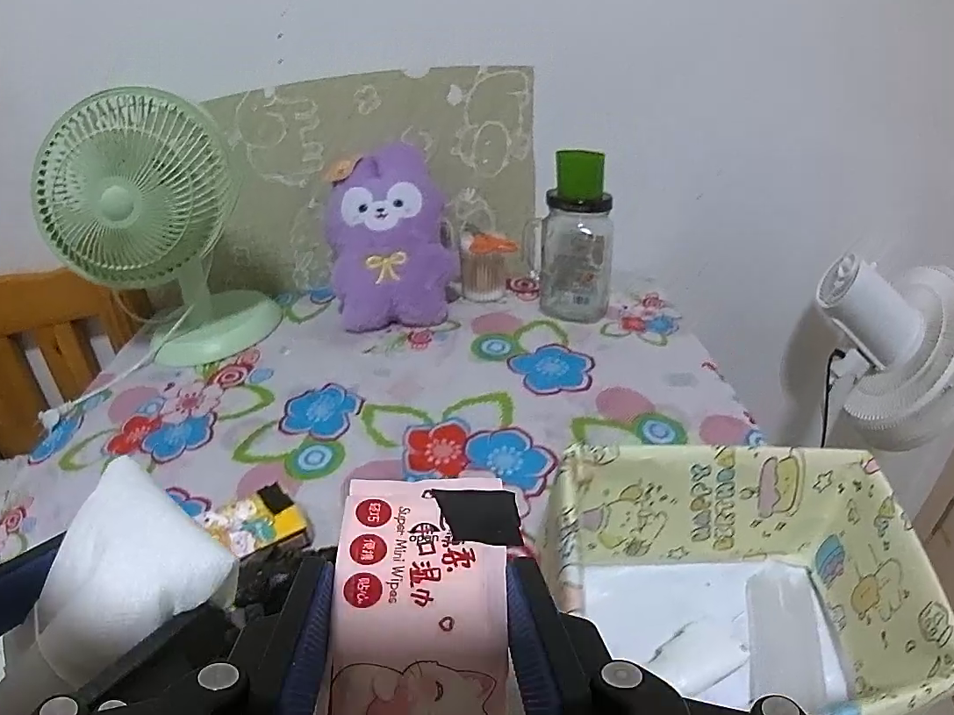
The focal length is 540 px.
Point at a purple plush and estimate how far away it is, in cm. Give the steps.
Pixel: (388, 240)
Edges: (330, 246), (443, 230)
Span in the image = sqrt((443 - 330)^2 + (246 - 230)^2) = 114 px
Real span ≈ 13.0 cm
Distance = focal length * real span / span in the image = 540 * 13.0 / 114 = 61.6 cm
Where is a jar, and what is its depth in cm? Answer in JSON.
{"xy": [577, 258], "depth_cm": 53.7}
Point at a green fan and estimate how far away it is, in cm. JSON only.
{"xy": [133, 214], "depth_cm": 43.2}
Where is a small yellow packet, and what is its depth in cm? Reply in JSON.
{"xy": [256, 525], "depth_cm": 34.6}
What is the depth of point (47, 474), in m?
0.445
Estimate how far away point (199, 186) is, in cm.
44.1
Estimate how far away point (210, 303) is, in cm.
61.3
